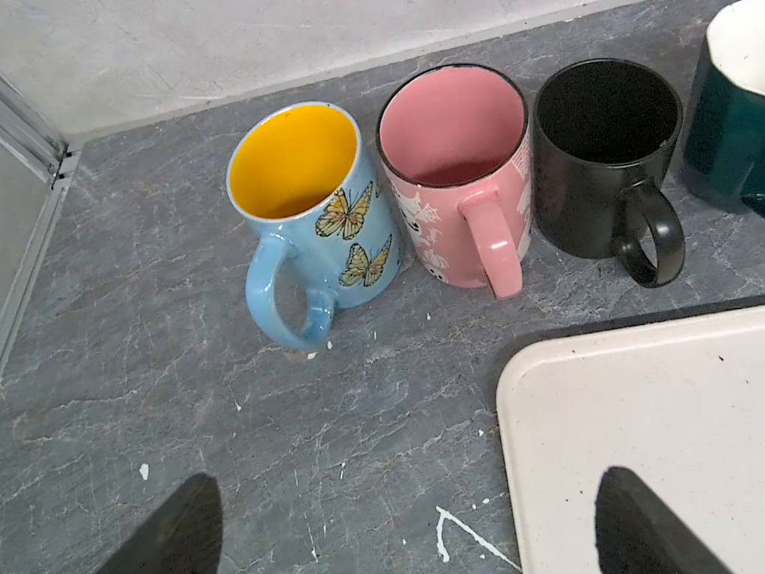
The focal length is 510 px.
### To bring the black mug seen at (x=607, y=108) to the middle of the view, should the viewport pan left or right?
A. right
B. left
A

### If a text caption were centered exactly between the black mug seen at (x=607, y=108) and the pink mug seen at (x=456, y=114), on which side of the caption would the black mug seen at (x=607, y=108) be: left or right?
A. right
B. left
A

